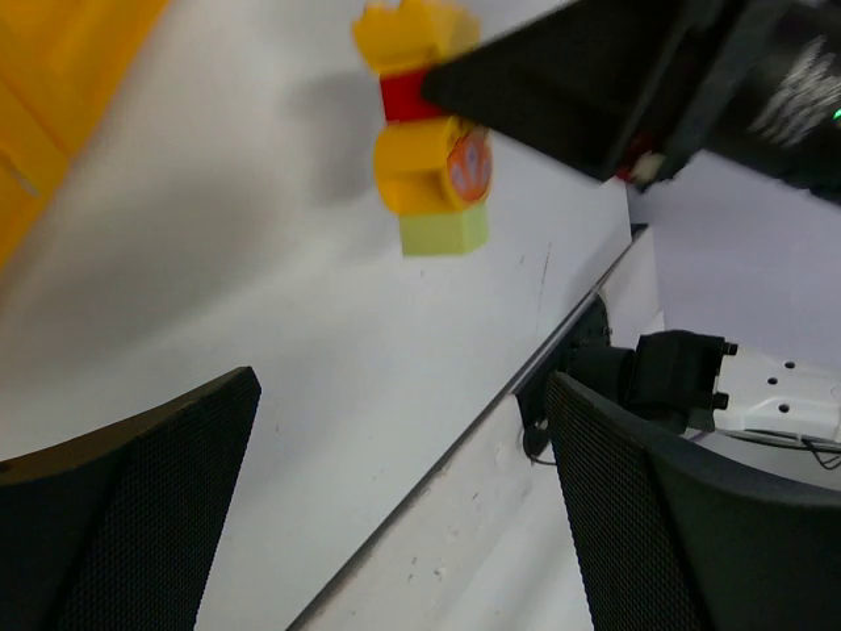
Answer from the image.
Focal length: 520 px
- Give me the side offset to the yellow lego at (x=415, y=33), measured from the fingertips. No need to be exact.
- Right 3mm
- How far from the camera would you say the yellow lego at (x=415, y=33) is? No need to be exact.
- 194mm
